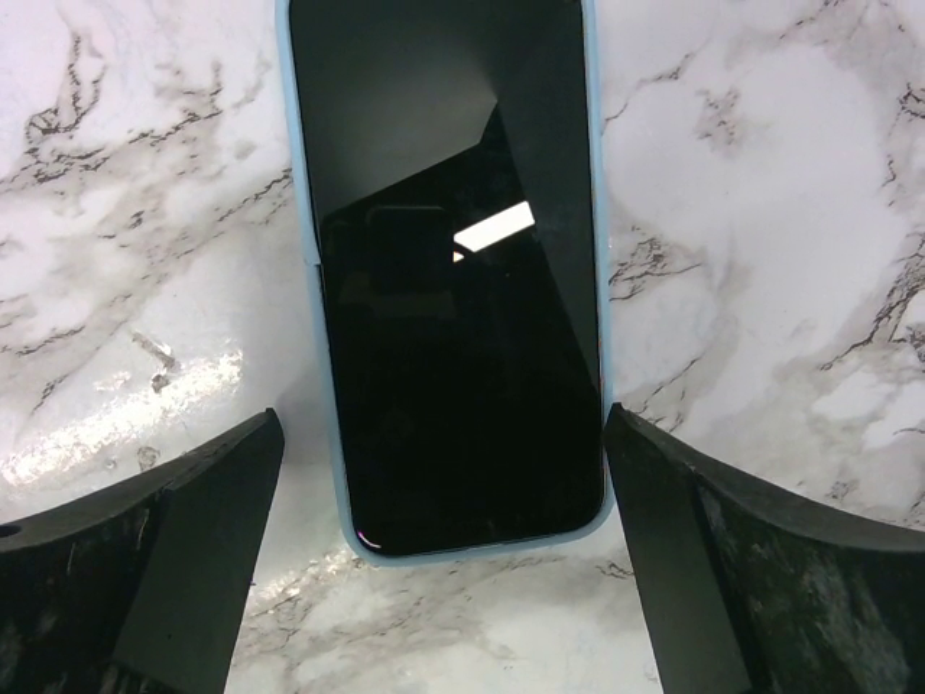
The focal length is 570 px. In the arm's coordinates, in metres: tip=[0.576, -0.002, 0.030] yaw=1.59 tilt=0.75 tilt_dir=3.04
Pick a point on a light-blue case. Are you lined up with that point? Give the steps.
Light-blue case: pixel (455, 275)
Where the gripper would land if lowered straight down: (443, 425)
Offset right in the picture ≈ 0.004 m
Offset up in the picture ≈ 0.039 m
Picture right, in the arm's axes = (cos(yaw), sin(yaw)) = (cos(1.59), sin(1.59)) = (-0.019, 1.000)
Picture up, in the arm's axes = (-sin(yaw), cos(yaw)) = (-1.000, -0.019)
Move = offset right × picture right + offset up × picture up = 0.004 × (-0.019, 1.000) + 0.039 × (-1.000, -0.019) = (-0.039, 0.003) m
Goal = tip + move = (0.576, -0.002) + (-0.039, 0.003) = (0.537, 0.001) m
Distance to move = √((-0.039)² + 0.003²) = 0.039 m
Lined up (within 0.02 m)? 0.039 ≥ 0.02, so no
